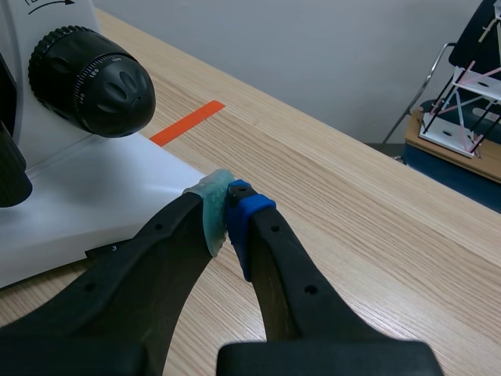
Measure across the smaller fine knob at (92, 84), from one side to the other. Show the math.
Actual size ≈ 5.1 cm
Edge pixels: (68, 122), (117, 45)
Size in the image = √((117 − 68)² + (122 − 45)²) = 91 px
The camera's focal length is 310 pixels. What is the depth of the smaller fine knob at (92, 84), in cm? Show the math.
Distance from the camera = focal length × actual size / size in the image = 310 × 5.1 / 91 = 17.4 cm
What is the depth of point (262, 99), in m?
0.417
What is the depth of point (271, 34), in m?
1.039
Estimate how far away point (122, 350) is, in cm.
4.3
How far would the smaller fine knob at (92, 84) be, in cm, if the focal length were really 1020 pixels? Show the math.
Distance from the camera = focal length × actual size / size in the image = 1020 × 5.1 / 91 = 57.2 cm
